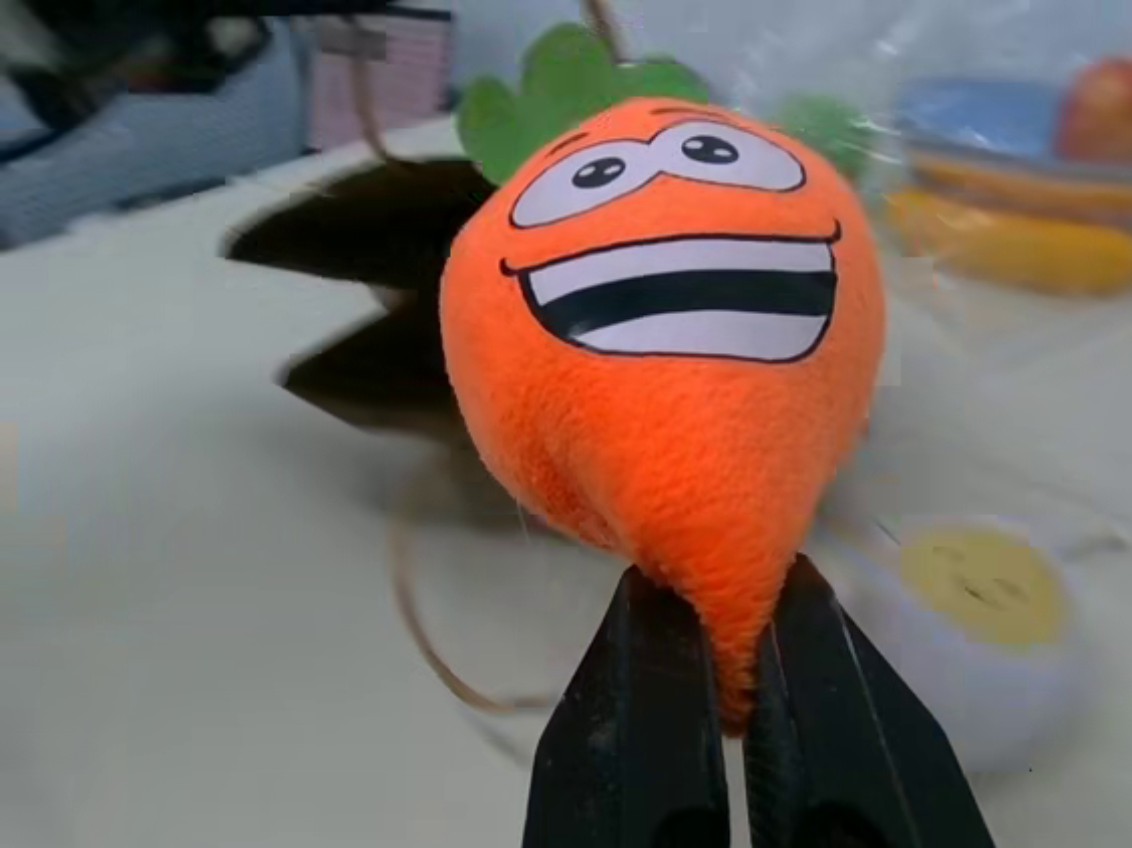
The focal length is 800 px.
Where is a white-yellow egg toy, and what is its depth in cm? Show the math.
Position in the image: (962, 601)
Endpoints: (911, 527), (1058, 726)
Apparent size = √((1058 − 911)² + (726 − 527)²) = 247 px
Physical size ≈ 6.6 cm
Depth = focal length × physical size / apparent size = 800 × 6.6 / 247 = 21.4 cm
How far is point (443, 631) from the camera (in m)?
0.27
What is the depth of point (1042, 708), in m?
0.21
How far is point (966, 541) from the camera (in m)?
0.22
